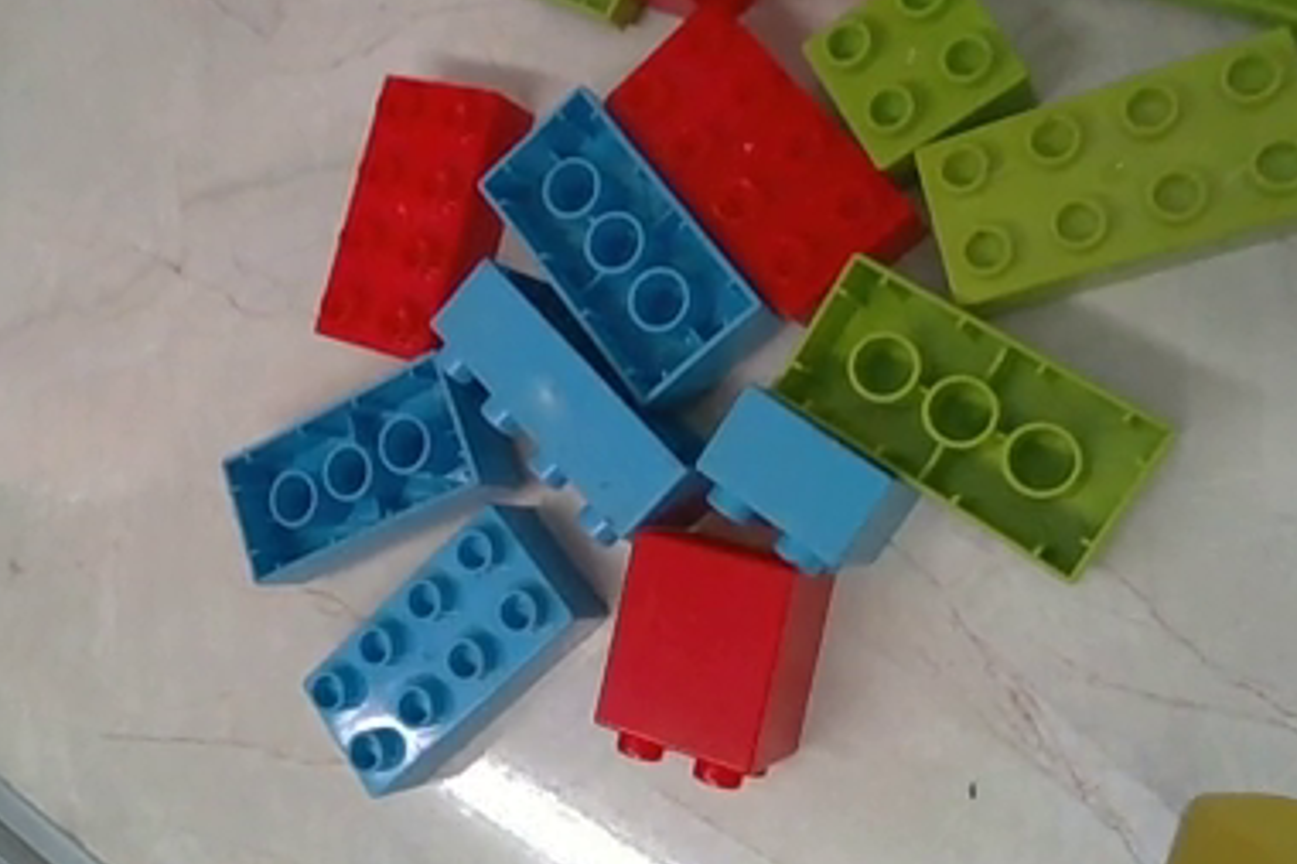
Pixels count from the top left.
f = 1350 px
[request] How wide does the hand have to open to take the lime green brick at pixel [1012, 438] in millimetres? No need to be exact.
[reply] 31 millimeters
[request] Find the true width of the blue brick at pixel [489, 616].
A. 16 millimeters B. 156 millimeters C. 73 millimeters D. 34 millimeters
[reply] D. 34 millimeters
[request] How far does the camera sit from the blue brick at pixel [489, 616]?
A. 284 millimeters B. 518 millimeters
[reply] A. 284 millimeters
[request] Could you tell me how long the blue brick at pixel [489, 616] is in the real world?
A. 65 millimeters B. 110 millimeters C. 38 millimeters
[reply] A. 65 millimeters
